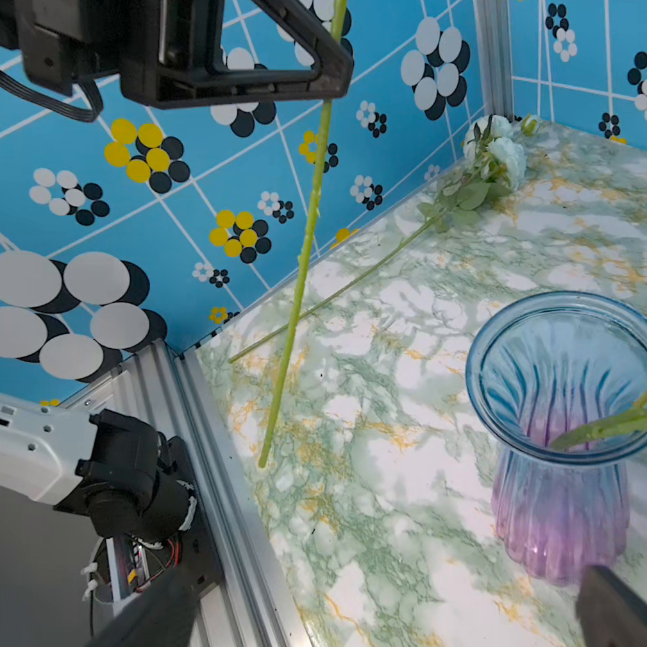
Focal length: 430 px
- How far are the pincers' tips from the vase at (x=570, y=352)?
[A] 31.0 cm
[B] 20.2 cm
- B
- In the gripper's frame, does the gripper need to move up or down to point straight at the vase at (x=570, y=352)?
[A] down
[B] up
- A
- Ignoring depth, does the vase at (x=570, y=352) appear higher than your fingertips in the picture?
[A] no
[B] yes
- B
